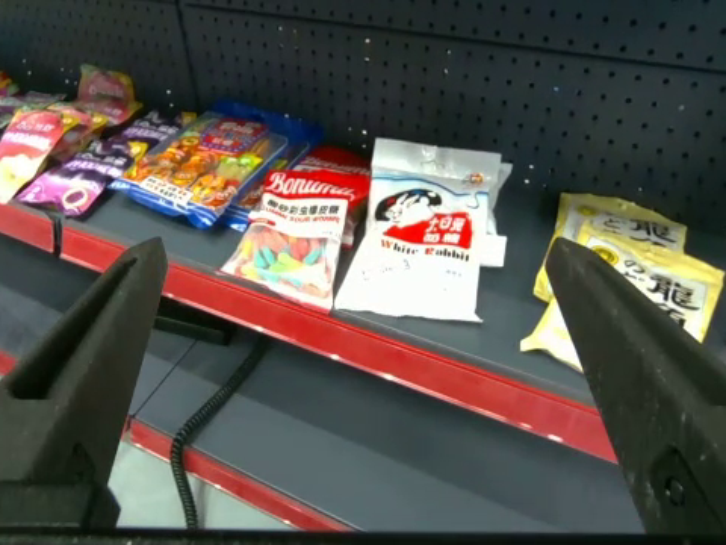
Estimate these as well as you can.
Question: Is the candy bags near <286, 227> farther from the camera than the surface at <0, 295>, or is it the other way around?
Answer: surface at <0, 295>

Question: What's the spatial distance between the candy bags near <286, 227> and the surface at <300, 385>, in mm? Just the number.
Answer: 441

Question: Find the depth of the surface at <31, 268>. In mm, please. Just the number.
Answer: 1081

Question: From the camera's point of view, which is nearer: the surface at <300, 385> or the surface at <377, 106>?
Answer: surface at <377, 106>

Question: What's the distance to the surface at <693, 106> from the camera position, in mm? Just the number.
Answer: 543

